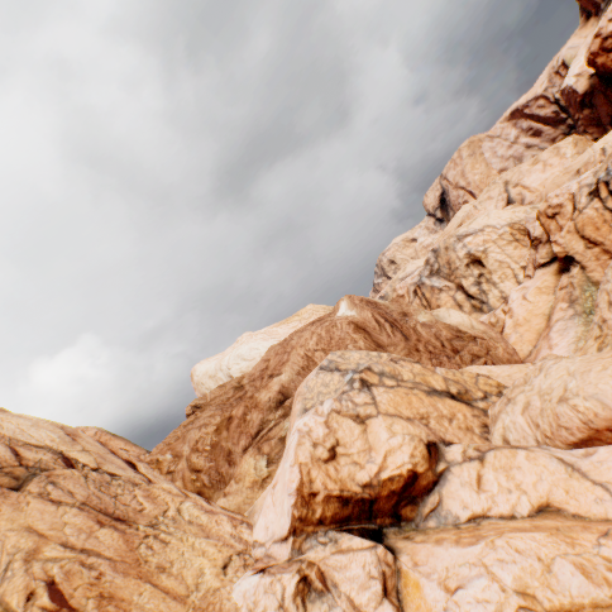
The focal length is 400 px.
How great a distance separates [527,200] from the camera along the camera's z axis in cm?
5771

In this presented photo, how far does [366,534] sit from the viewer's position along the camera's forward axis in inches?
452

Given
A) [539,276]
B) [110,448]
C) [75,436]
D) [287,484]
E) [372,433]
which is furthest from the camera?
[539,276]

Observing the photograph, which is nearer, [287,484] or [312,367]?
[287,484]

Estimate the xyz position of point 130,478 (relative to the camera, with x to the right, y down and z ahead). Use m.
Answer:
(-6.38, 6.34, 15.91)

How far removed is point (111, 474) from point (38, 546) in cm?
707

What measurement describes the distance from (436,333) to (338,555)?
16.3m

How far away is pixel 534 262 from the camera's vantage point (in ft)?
114

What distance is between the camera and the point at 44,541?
10247 millimetres

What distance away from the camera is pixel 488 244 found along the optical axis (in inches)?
1767

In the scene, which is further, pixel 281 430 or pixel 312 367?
pixel 312 367

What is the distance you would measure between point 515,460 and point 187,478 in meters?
14.1

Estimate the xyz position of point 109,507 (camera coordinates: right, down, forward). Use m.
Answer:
(-5.95, 6.15, 13.30)

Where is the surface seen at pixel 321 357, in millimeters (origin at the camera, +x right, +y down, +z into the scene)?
(910, 2612, 21088)

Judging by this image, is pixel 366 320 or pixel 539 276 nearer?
pixel 366 320

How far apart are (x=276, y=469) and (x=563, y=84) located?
81.6 metres

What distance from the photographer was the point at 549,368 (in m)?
13.2

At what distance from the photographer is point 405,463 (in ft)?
39.1

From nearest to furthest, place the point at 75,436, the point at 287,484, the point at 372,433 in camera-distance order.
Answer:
the point at 287,484
the point at 372,433
the point at 75,436

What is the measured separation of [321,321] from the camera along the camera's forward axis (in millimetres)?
23256

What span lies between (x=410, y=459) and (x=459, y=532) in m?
2.21

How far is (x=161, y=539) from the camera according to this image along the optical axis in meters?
12.2

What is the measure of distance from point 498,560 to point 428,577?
1.74 metres
